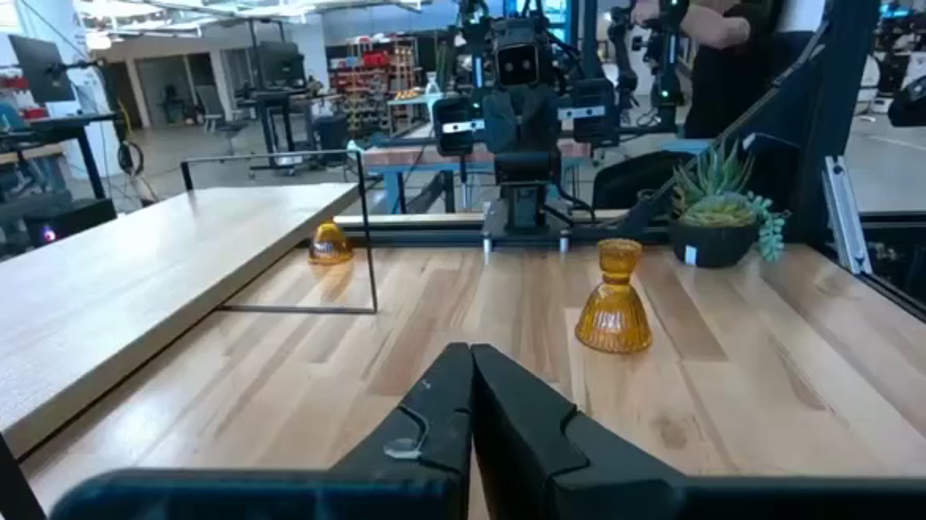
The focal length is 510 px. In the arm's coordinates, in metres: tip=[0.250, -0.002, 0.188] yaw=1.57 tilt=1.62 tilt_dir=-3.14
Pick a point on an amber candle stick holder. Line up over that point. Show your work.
Amber candle stick holder: pixel (612, 330)
Going straight down, the gripper lands: below the picture
Gap right in the picture ~ 0.152 m
Gap up in the picture ~ 0.331 m
Picture right, in the arm's axes = (cos(yaw), sin(yaw)) = (cos(1.57), sin(1.57)) = (0.001, 1.000)
Picture up, in the arm's axes = (-sin(yaw), cos(yaw)) = (-1.000, 0.001)
Move = gap right * picture right + gap up * picture up = 0.152 * (0.001, 1.000) + 0.331 * (-1.000, 0.001) = (-0.331, 0.152) m
Goal = tip + move = (0.250, -0.002) + (-0.331, 0.152) = (-0.081, 0.150) m
Distance to move = sqrt((-0.331)**2 + 0.152**2) = 0.364 m
Lined up to begin with (within 0.02 m)? 0.364 >= 0.02, so no
